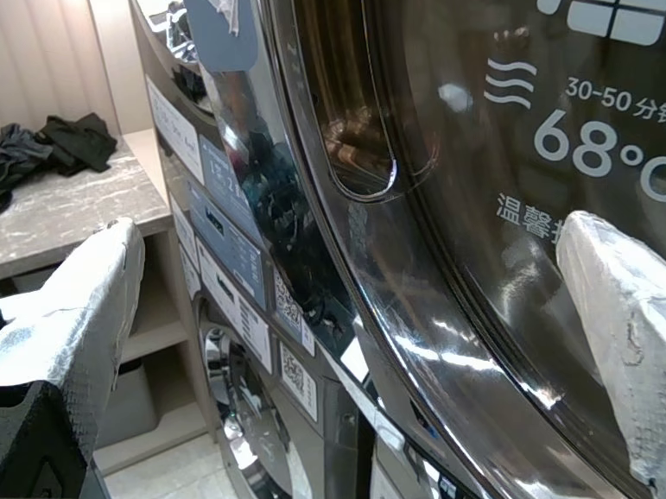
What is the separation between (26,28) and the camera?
1.323 meters

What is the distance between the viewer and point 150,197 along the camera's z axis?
130.1cm

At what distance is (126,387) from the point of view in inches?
62.07

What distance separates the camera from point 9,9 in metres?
1.287

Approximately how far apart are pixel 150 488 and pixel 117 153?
1.007 m

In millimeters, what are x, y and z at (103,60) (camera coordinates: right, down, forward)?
(-599, -493, 1445)

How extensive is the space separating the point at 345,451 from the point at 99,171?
3.210 ft

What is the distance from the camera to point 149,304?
1.525m

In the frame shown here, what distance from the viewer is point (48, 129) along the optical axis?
4.552 ft

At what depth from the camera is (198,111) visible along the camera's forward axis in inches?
28.55

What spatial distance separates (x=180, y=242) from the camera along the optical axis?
114.2cm

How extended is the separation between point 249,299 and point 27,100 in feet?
3.235

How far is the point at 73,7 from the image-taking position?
1350 millimetres

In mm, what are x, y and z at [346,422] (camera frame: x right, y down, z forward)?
(18, 228, 745)

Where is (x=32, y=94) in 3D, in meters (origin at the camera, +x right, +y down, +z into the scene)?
(-0.767, -0.396, 1.403)

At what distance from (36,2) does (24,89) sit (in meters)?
0.214

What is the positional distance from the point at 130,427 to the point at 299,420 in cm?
105.8

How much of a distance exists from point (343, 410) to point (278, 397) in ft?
0.634
